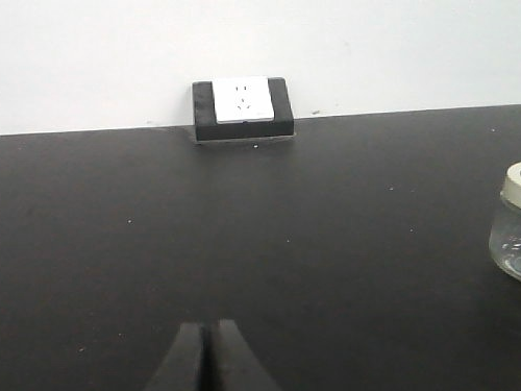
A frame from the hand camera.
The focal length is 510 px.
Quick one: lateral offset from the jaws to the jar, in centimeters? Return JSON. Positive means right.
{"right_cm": 24.1}
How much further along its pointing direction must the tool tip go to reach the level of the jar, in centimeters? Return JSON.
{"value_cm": 25.4}
